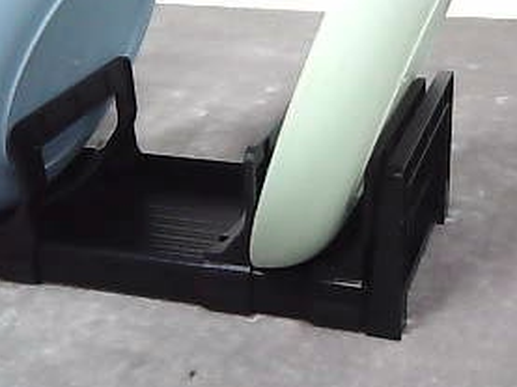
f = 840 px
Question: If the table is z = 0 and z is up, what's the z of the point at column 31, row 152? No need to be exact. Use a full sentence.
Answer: Measured up from the table, the point at column 31, row 152 is at 6 centimetres.

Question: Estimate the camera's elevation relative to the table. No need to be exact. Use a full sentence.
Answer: The lens's height over the table is 22 centimetres.

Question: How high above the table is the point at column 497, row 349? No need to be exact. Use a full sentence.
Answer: The point at column 497, row 349 is 0 centimetres above the table.

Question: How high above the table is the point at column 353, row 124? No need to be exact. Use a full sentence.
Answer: The point at column 353, row 124 is 10 centimetres above the table.

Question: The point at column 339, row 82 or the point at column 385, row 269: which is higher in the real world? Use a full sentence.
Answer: Of the point at column 339, row 82 and the point at column 385, row 269, the point at column 339, row 82 is higher.

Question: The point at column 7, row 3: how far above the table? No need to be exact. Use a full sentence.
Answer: Relative to the table, the height of the point at column 7, row 3 is 13 centimetres.

